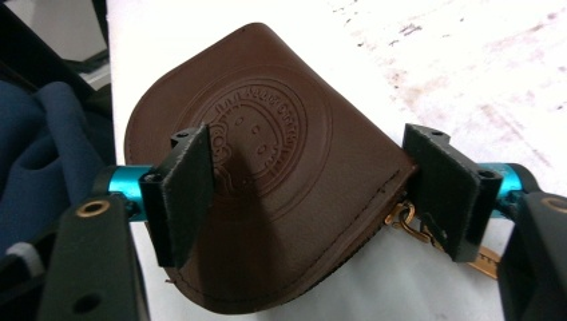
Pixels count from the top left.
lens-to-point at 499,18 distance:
4.7 inches.
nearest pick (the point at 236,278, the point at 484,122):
The point at 236,278.
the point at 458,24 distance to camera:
4.9 inches.
